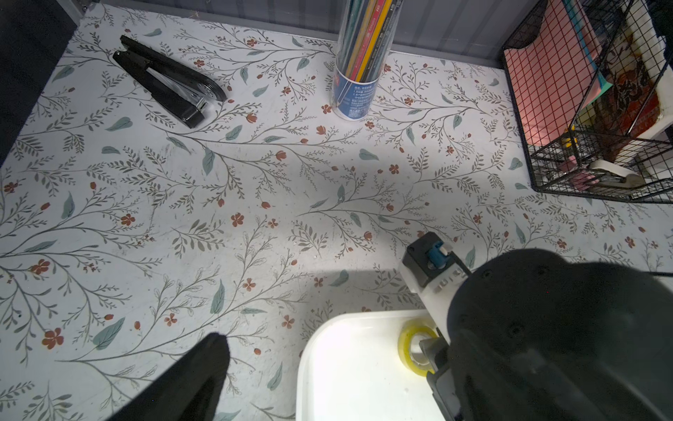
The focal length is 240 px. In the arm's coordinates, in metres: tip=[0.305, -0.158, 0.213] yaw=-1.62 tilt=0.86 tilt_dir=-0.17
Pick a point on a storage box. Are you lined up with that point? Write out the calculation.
Storage box: pixel (349, 367)
Where the gripper would land if lowered vertically: (312, 321)
Offset right in the picture ≈ 0.044 m
Offset up in the picture ≈ -0.045 m
Picture right, in the arm's axes = (cos(yaw), sin(yaw)) = (cos(-1.62), sin(-1.62)) = (-0.049, -0.999)
Picture up, in the arm's axes = (-sin(yaw), cos(yaw)) = (0.999, -0.049)
Move = offset right × picture right + offset up × picture up = 0.044 × (-0.049, -0.999) + (-0.045) × (0.999, -0.049) = (-0.047, -0.042) m
Goal = tip + move = (0.305, -0.158) + (-0.047, -0.042) = (0.258, -0.200) m
Length of the move = √((-0.047)² + (-0.042)²) = 0.063 m
Lined up (within 0.02 m)? 0.063 ≥ 0.02, so no
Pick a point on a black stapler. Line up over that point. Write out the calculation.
Black stapler: pixel (167, 83)
Where the gripper would land if lowered vertically: (312, 321)
Offset right in the picture ≈ -0.215 m
Offset up in the picture ≈ 0.292 m
Picture right, in the arm's axes = (cos(yaw), sin(yaw)) = (cos(-1.62), sin(-1.62)) = (-0.049, -0.999)
Picture up, in the arm's axes = (-sin(yaw), cos(yaw)) = (0.999, -0.049)
Move = offset right × picture right + offset up × picture up = -0.215 × (-0.049, -0.999) + 0.292 × (0.999, -0.049) = (0.302, 0.200) m
Goal = tip + move = (0.305, -0.158) + (0.302, 0.200) = (0.607, 0.042) m
Length of the move = √(0.302² + 0.200²) = 0.362 m
Lined up already (within 0.02 m)? 0.362 ≥ 0.02, so no
